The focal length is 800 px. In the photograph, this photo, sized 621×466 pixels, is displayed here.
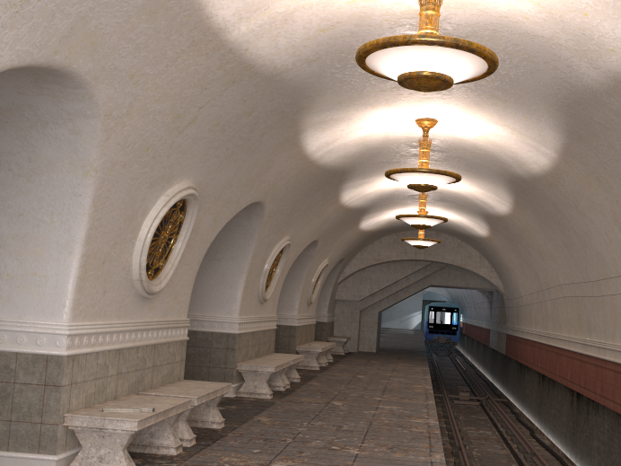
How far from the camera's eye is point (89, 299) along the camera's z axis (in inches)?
268

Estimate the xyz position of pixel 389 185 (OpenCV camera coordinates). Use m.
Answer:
(1.54, -0.93, 15.51)

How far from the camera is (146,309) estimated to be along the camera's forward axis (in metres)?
8.24

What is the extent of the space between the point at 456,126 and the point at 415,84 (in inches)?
204

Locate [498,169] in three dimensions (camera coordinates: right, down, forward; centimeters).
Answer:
(293, -100, 1227)

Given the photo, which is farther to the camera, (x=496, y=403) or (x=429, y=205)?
(x=496, y=403)

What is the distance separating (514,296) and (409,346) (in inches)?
452

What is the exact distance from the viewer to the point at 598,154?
849cm

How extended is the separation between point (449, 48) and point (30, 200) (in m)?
3.47

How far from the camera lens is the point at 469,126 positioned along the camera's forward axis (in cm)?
1035

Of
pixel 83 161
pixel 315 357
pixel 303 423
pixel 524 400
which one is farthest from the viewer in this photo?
pixel 524 400

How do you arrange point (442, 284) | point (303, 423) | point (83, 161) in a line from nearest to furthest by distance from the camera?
point (83, 161) < point (303, 423) < point (442, 284)

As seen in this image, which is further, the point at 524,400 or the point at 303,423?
the point at 524,400

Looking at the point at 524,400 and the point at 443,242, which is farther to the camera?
the point at 443,242

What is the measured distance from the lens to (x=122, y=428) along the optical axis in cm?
638

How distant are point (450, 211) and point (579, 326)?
6127 millimetres

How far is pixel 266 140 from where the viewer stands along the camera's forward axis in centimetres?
905

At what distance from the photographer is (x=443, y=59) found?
529cm

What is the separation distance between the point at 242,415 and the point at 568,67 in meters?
6.06

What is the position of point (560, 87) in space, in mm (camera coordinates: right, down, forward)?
(2403, -1400, 7543)

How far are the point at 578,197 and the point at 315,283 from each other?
10.4m

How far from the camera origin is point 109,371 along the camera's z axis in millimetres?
7342

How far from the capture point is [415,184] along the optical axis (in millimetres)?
10188
